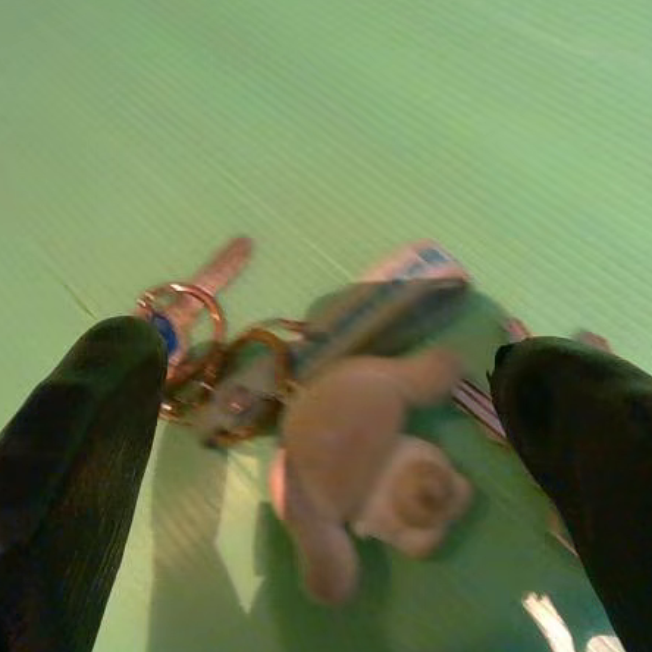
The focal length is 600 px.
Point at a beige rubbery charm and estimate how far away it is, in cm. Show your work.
Location: (345, 469)
Edges: (270, 486), (455, 470)
Size in the image = √((455 - 270)² + (486 - 470)²) = 186 px
Real size ≈ 3.6 cm
Depth = focal length · real size / size in the image = 600 · 3.6 / 186 = 11.6 cm
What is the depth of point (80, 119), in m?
0.201
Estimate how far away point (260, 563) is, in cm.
12.8
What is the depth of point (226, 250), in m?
0.161
